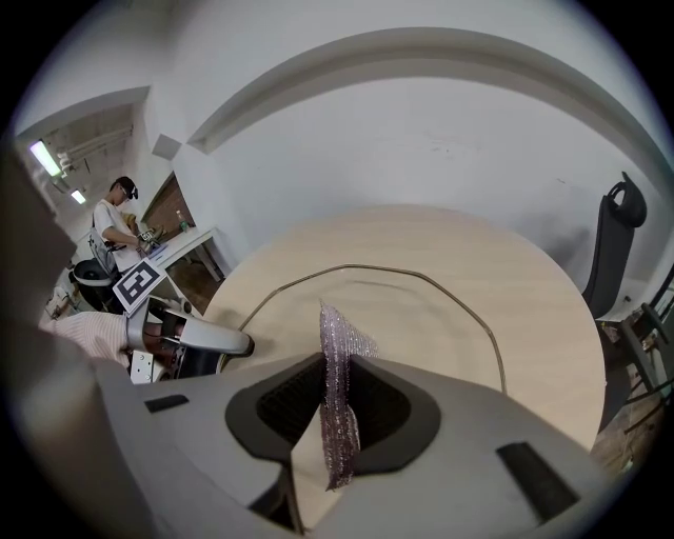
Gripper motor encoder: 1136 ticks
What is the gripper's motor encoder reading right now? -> The gripper motor encoder reads 1136 ticks.
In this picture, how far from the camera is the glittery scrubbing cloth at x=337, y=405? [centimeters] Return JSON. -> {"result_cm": 9}
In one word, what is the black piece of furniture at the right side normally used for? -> Sitting
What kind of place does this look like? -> An indoor room with white walls
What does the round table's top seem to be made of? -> It seems to be made of light-coloured wood or a wood-look laminate.
